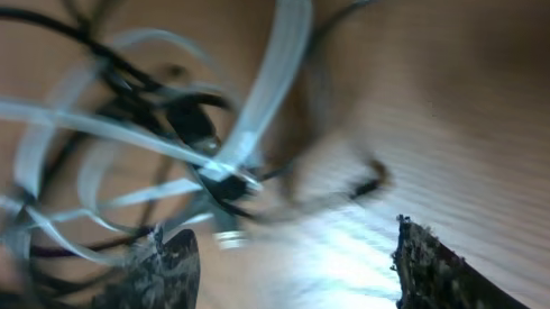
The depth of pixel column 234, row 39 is 22.8 centimetres.
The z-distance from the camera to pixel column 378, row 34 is 18.2 centimetres.
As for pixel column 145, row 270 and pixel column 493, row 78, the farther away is pixel column 493, row 78.
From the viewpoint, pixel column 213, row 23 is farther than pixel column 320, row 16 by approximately 3.7 centimetres.
